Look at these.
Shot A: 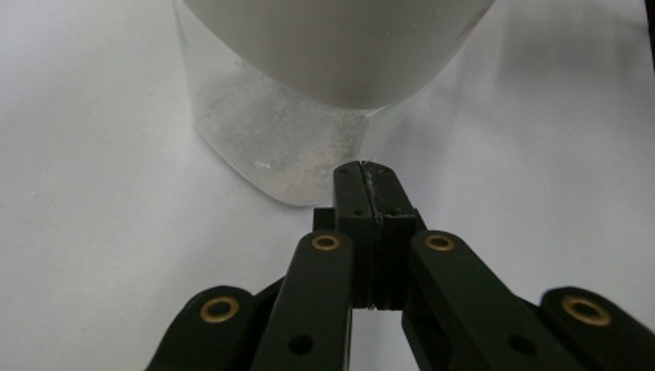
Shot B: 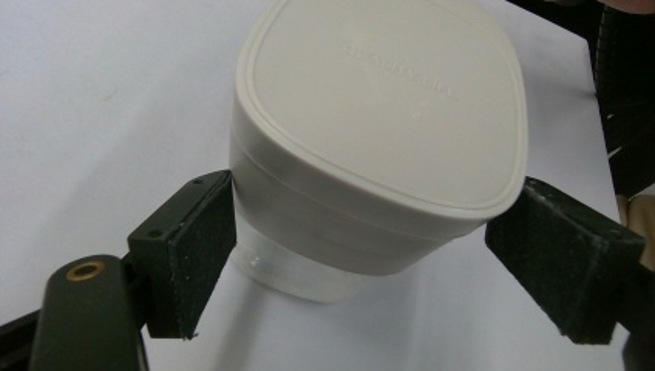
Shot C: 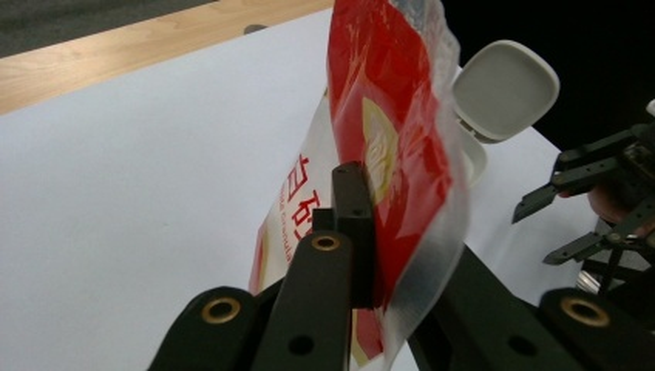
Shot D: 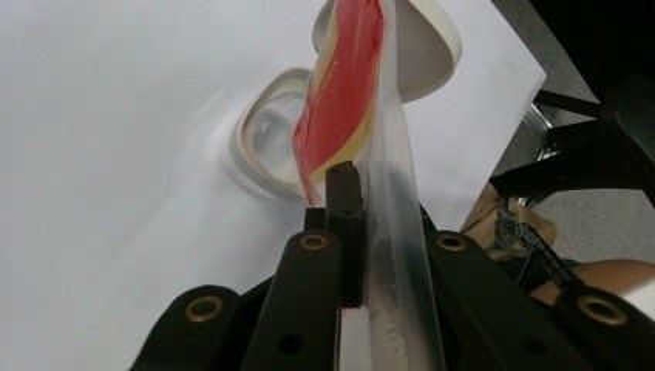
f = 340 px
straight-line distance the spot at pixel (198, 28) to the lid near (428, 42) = 20.9 cm
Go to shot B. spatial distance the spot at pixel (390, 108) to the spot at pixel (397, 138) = 0.8 cm
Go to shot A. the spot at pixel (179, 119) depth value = 13.8 cm
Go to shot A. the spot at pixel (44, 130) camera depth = 12.3 cm
